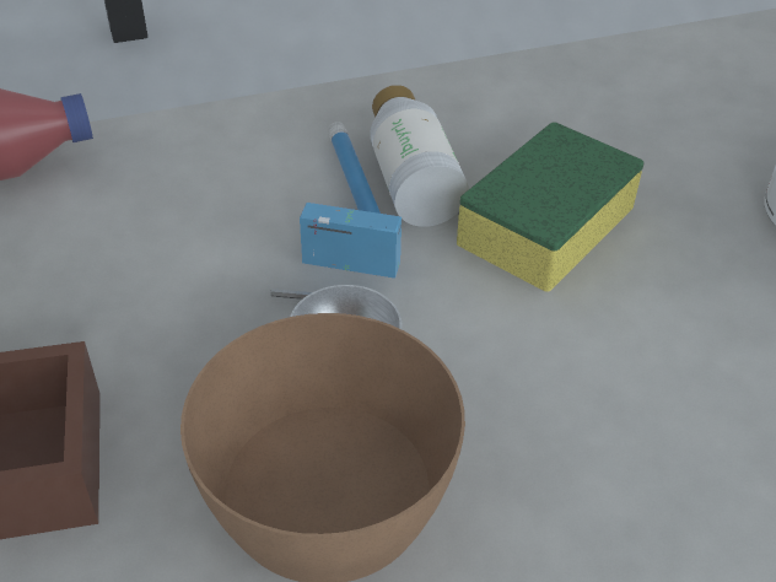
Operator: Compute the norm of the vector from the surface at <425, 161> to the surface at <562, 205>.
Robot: 8.6 cm.
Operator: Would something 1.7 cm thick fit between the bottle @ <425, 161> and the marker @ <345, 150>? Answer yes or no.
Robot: No.
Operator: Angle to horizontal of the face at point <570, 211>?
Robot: 0°.
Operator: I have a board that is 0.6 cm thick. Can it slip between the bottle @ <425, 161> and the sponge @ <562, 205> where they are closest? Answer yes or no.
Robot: Yes.
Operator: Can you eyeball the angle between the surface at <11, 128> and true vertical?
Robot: 32°.
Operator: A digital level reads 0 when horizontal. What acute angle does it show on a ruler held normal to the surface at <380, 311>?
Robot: 27°.
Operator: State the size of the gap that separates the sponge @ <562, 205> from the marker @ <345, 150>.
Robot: 4.3 cm.
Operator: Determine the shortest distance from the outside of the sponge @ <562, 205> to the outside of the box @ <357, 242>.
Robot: 3.8 cm.
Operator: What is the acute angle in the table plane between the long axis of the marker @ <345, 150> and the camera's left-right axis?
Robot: 75°.
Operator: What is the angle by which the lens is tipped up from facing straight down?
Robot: 46°.
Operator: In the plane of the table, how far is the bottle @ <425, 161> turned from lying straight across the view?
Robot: 77°.
